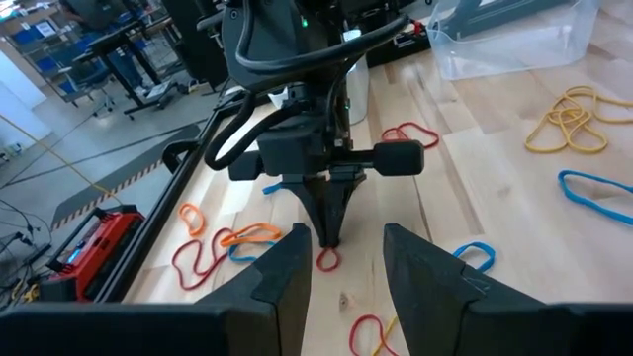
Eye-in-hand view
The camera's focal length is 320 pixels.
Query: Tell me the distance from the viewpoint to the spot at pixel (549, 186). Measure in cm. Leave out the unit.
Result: 28.5
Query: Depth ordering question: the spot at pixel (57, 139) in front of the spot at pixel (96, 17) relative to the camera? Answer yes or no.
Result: No
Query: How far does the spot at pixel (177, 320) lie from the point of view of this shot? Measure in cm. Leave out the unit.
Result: 3.5
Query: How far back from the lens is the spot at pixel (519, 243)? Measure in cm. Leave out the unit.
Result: 25.6
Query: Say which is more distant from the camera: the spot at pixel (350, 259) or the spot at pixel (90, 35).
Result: spot at pixel (90, 35)
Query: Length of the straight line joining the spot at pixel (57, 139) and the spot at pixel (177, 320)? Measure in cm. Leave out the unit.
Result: 602.2
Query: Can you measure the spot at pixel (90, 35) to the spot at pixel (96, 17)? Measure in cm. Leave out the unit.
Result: 31.0
